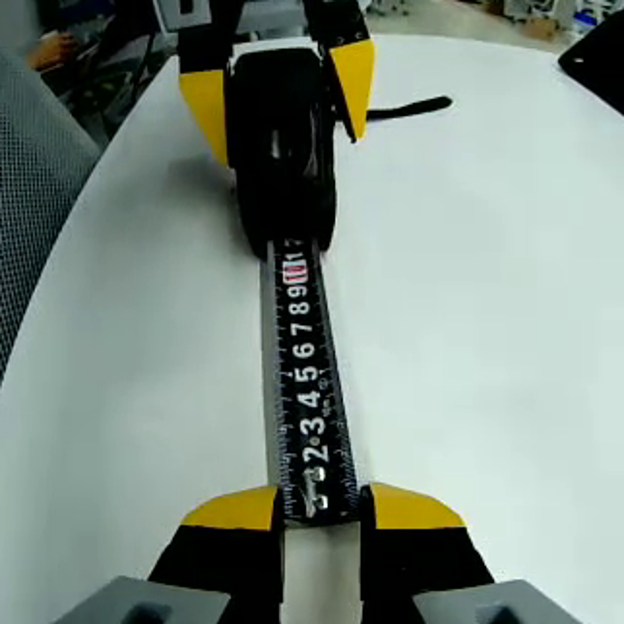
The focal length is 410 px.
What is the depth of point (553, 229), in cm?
20.5
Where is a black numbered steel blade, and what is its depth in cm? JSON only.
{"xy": [316, 481], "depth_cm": 11.4}
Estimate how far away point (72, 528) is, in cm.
11.1
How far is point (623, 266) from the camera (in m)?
0.184
